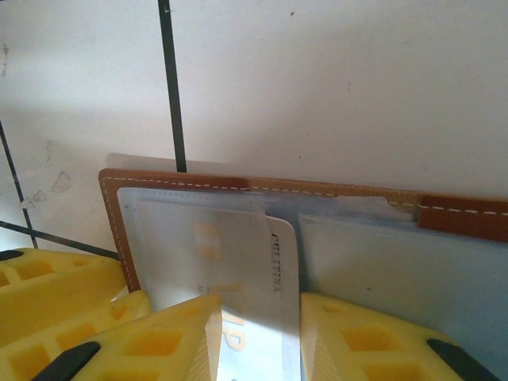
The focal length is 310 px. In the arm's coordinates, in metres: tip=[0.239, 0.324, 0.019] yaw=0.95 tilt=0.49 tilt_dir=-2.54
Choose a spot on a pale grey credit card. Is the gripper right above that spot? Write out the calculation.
Pale grey credit card: pixel (254, 262)
Spot straight below the gripper: (262, 306)
Gap right in the image ~ -0.003 m
Gap up in the image ~ 0.014 m
Image right, in the arm's axes = (cos(yaw), sin(yaw)) = (cos(0.95), sin(0.95)) = (0.582, 0.813)
Image up, in the arm's axes = (-sin(yaw), cos(yaw)) = (-0.813, 0.582)
Move = gap right * image right + gap up * image up = -0.003 * (0.582, 0.813) + 0.014 * (-0.813, 0.582) = (-0.013, 0.006) m
Target = tip + move = (0.239, 0.324) + (-0.013, 0.006) = (0.226, 0.330) m
Distance to move = sqrt((-0.013)**2 + 0.006**2) = 0.014 m
Lined up (within 0.02 m)? 0.014 < 0.02, so yes
